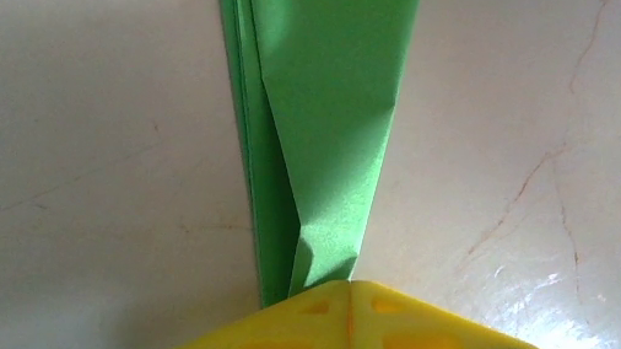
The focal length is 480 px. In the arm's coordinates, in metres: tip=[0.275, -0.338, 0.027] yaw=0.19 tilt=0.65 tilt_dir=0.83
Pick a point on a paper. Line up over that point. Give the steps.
Paper: pixel (330, 78)
Where the gripper would land: (327, 289)
Offset right in the picture ≈ -0.002 m
Offset up in the picture ≈ 0.044 m
Picture right, in the arm's axes = (cos(yaw), sin(yaw)) = (cos(0.19), sin(0.19)) = (0.982, 0.189)
Picture up, in the arm's axes = (-sin(yaw), cos(yaw)) = (-0.189, 0.982)
Move = offset right · picture right + offset up · picture up = -0.002 · (0.982, 0.189) + 0.044 · (-0.189, 0.982) = (-0.010, 0.043) m
Goal = tip + move = (0.275, -0.338) + (-0.010, 0.043) = (0.265, -0.295) m
Length of the move = √((-0.010)² + 0.043²) = 0.044 m
Already lined up (within 0.02 m)? 0.044 ≥ 0.02, so no
